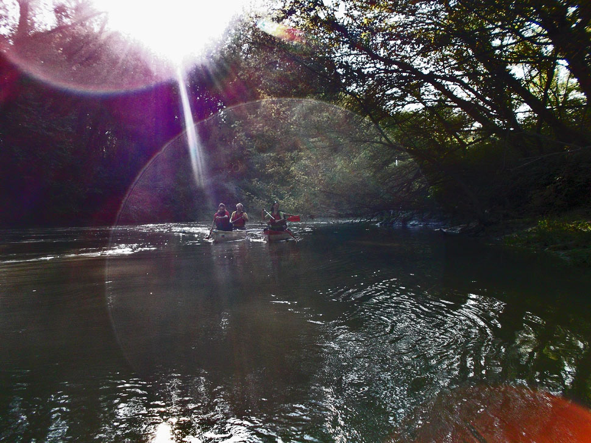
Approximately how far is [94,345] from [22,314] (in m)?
1.99

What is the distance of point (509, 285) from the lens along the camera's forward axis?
766 cm

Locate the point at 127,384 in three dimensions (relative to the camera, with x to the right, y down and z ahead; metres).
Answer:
(-1.47, 1.43, 3.82)

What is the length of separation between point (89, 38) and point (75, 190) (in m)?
9.89

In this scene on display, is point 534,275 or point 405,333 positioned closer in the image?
point 405,333

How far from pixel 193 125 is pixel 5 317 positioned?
111ft

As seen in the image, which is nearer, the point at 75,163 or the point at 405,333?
the point at 405,333

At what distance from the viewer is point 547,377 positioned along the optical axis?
12.6ft

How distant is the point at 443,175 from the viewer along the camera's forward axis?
15.5 meters

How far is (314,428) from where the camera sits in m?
3.12

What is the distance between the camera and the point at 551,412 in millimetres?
3264

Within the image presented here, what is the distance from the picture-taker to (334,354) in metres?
4.50

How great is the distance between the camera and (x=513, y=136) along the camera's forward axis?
12523 mm

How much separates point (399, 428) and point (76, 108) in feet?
103

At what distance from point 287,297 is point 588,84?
8.33m

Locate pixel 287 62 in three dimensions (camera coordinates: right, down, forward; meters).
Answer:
(-0.23, -4.75, 13.12)

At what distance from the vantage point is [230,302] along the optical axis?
6770mm

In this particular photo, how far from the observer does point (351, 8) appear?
11.6 m

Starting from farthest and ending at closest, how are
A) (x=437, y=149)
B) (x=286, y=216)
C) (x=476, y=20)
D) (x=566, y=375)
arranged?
(x=286, y=216) > (x=437, y=149) > (x=476, y=20) > (x=566, y=375)

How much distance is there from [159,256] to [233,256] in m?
2.09

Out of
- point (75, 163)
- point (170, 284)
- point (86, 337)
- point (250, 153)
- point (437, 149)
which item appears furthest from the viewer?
point (250, 153)

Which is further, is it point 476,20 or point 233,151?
point 233,151

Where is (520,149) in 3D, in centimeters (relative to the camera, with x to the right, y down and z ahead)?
(689, -221, 1346)
